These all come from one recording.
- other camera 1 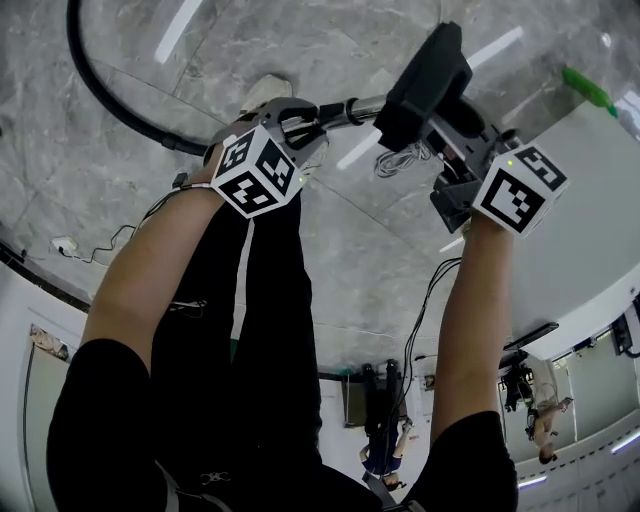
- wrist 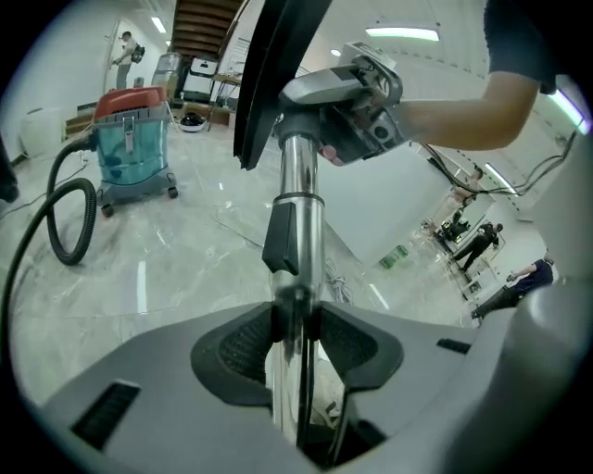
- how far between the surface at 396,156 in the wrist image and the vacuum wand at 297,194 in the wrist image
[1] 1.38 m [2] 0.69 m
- 2
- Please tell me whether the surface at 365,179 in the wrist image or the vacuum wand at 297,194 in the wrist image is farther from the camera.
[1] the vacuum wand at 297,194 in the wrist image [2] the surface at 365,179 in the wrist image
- 2
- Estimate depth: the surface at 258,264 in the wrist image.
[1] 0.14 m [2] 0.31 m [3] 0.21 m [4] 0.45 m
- 4
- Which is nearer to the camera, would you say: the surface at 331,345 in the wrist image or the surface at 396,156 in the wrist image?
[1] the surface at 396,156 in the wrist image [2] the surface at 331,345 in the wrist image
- 2
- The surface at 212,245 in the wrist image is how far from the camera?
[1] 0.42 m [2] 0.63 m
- 1
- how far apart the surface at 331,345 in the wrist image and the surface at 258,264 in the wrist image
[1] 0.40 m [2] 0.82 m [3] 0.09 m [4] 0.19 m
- 1
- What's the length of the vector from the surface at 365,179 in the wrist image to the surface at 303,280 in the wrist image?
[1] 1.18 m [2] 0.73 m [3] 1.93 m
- 2
